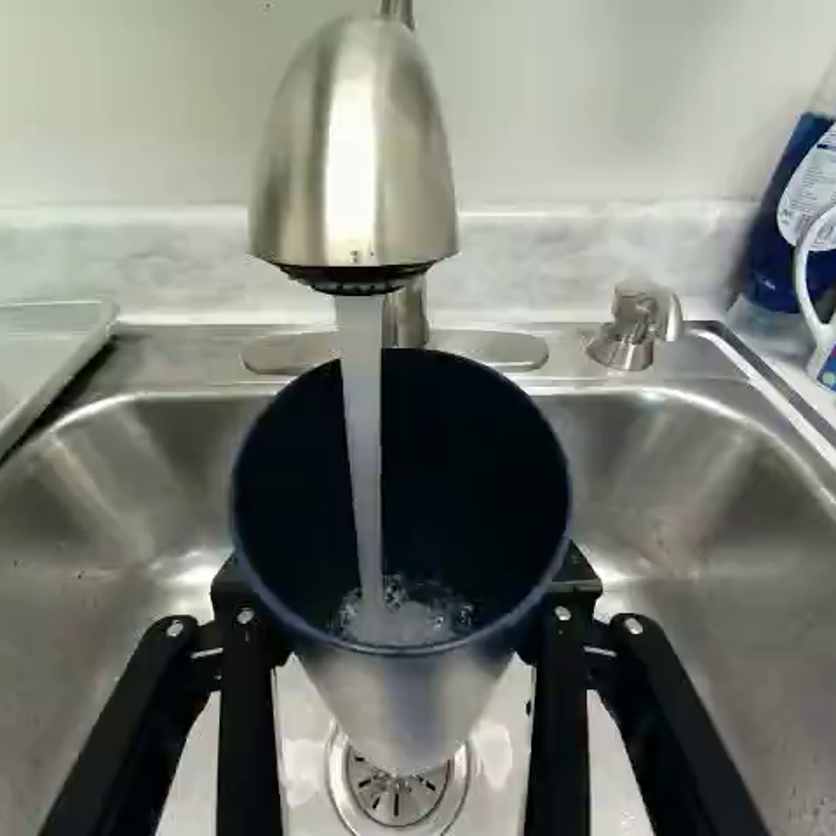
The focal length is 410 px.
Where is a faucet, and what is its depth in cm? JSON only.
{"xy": [361, 147], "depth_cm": 8.7}
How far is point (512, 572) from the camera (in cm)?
14.5
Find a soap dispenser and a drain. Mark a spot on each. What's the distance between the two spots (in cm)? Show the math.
Soap dispenser: pixel (633, 326), depth ≈ 30.5 cm
Drain: pixel (397, 796), depth ≈ 30.0 cm
Offset across the image ≈ 39.1 cm
Depth offset = 30.5 − 30.0 = 0.5 cm
Straight-line distance = √(offset across the image² + depth offset²) = √(39.1² + 0.5²) = 39.1 cm
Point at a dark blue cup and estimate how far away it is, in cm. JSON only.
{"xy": [401, 688], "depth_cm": 9.1}
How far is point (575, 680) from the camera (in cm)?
10.2
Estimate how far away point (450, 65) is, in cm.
29.2
